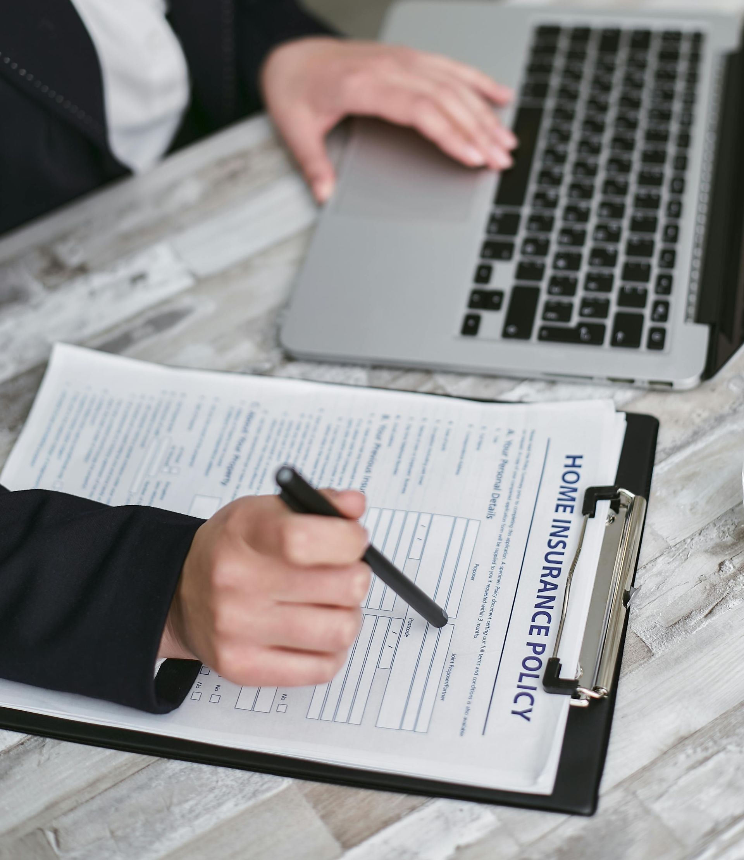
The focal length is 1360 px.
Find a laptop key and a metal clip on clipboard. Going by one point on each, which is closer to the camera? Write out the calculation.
Laptop key: pixel (520, 158), depth ≈ 105.8 cm
Metal clip on clipboard: pixel (602, 597), depth ≈ 79.8 cm
Compare the depths: 79.8 < 105.8
Closer: metal clip on clipboard
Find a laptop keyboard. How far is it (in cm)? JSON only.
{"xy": [592, 191], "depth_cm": 101.2}
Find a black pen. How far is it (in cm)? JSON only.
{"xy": [371, 555], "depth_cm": 73.9}
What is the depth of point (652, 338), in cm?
91.1
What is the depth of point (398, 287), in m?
0.98
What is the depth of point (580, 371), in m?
0.91
